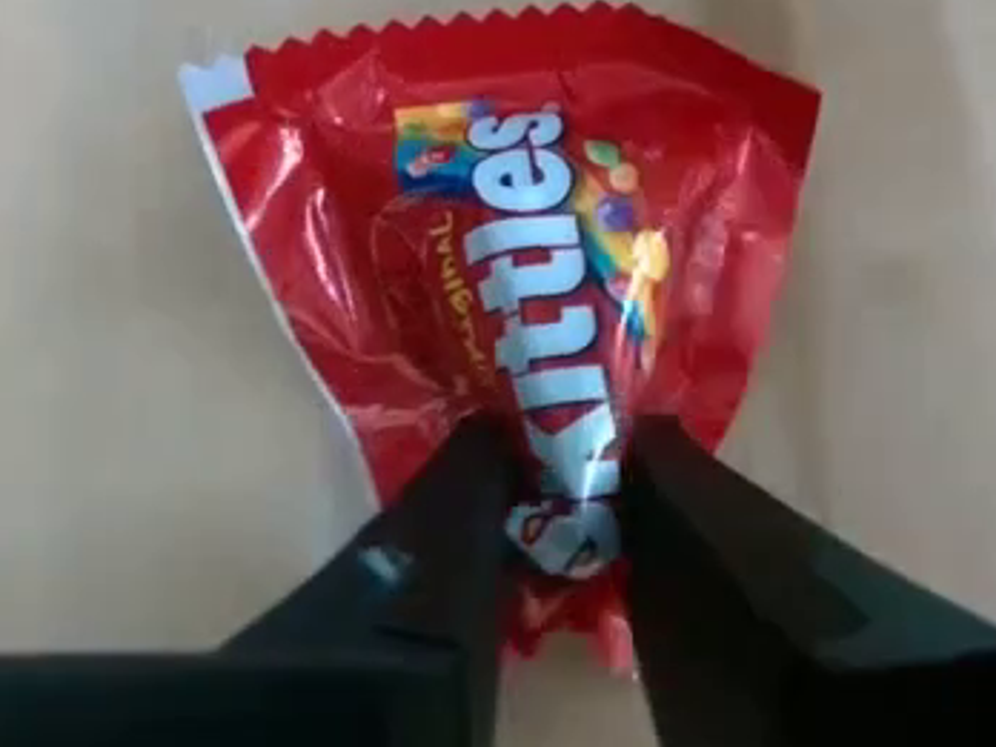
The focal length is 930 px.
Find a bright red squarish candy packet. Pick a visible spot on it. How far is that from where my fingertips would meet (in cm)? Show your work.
Where the fingertips would meet: at (582, 465), depth ≈ 10.9 cm
Bright red squarish candy packet: at (510, 178), depth ≈ 10.3 cm
Ahead = object depth - fingertip depth = 10.3 - 10.9 = -0.6 cm
Right of the fingertips ≈ -0.8 cm
Down from the fingertips ≈ -3.3 cm
Distance = sqrt(ahead^2 + right^2 + down^2) = sqrt((-0.6)^2 + (-0.8)^2 + (-3.3)^2) = 3.4 cm
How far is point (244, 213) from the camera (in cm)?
10.9
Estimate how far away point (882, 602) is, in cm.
6.4
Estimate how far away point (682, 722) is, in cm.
8.1
